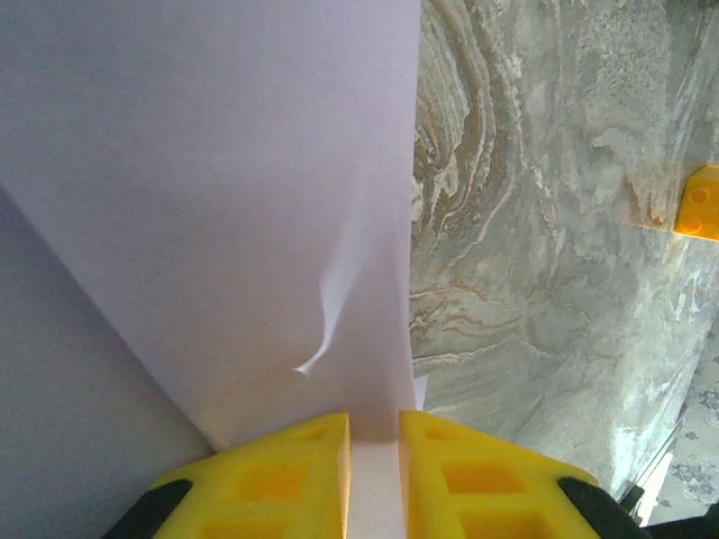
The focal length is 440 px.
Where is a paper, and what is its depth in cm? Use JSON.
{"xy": [206, 154], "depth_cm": 5.8}
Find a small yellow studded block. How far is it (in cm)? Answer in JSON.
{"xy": [698, 218], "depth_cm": 23.7}
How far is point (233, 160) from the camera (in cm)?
6.1
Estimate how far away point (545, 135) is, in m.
0.12
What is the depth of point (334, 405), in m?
0.09
